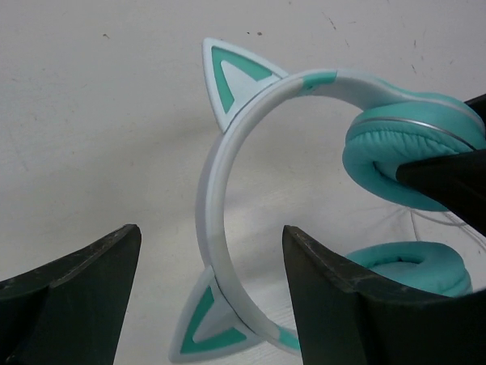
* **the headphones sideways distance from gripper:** Right 0.11 m
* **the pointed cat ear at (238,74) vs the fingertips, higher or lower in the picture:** Higher
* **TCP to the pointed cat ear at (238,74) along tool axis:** 0.08 m
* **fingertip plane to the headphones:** 0.07 m
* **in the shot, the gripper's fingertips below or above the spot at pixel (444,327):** Above
